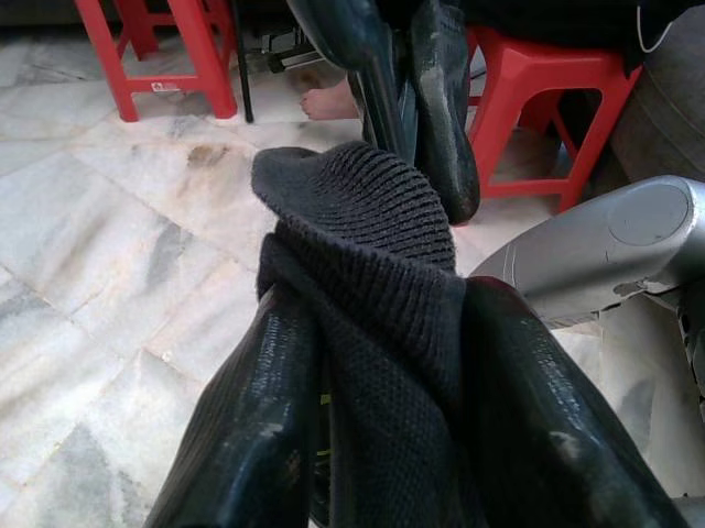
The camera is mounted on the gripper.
The camera sees the spot at (529, 262) at a depth of 39.5cm.
Ranking the spot at (223, 228) and the spot at (303, 218) by depth, the farther comes out as the spot at (223, 228).
The spot at (213, 242) and the spot at (169, 370) sit about 32.4cm from each other.
